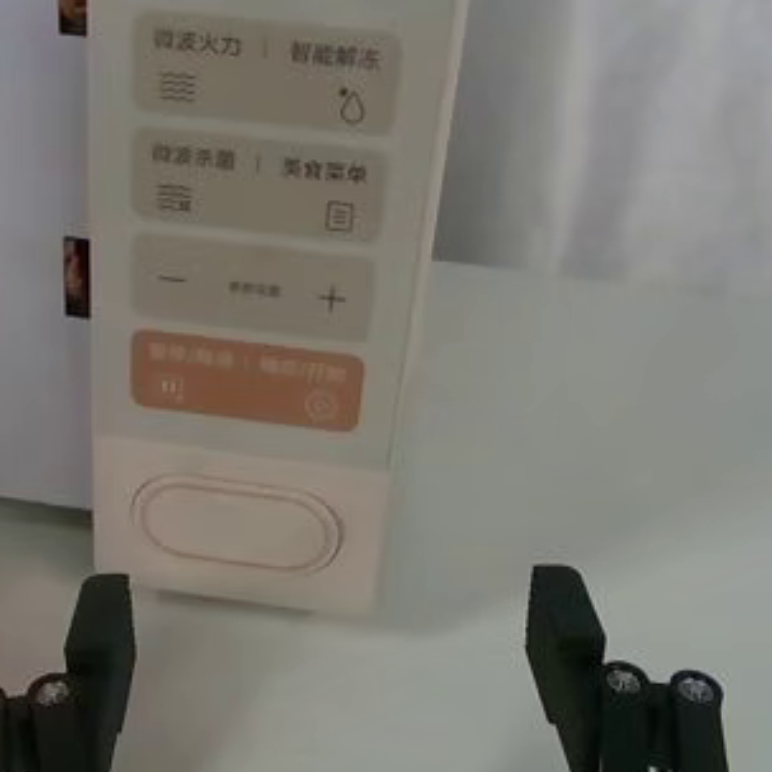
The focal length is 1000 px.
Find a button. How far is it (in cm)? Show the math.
Location: (252, 526)
Edges: (132, 508), (338, 539)
Span in pixels = √((338 − 132)² + (539 − 508)²) = 208 px
Real span ≈ 5.7 cm
Distance = focal length × real span / span in pixels = 1000 × 5.7 / 208 = 27.4 cm
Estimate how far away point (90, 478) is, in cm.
30.0
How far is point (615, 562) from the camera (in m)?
0.334
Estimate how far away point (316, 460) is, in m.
0.260
